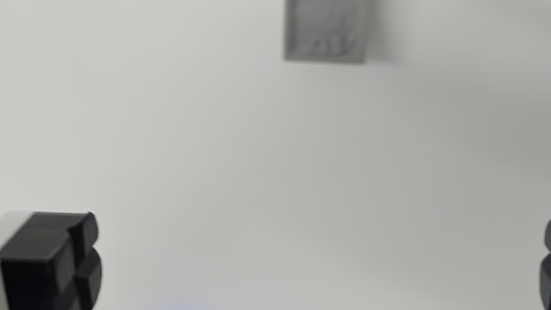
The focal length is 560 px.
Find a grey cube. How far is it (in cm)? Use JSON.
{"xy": [328, 3], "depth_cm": 35.6}
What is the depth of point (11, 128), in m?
0.433
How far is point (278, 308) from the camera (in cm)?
47.6
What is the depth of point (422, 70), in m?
0.418
